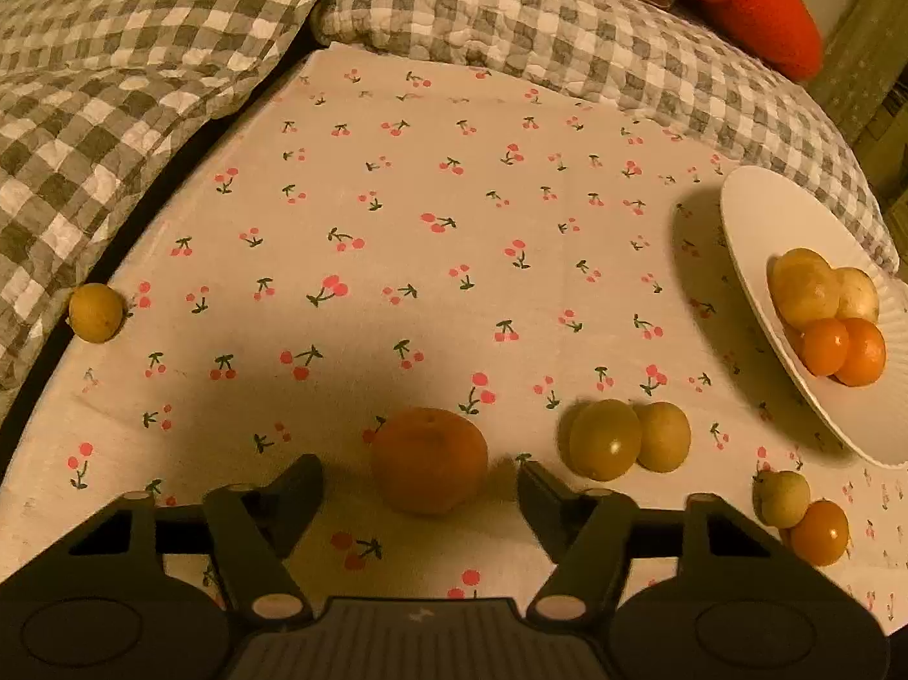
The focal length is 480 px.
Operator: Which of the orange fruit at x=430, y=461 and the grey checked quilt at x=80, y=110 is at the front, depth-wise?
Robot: The orange fruit.
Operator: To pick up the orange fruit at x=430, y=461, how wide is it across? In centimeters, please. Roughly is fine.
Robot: 4 cm.
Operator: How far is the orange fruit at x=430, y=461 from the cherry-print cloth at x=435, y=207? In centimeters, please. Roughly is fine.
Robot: 14 cm.
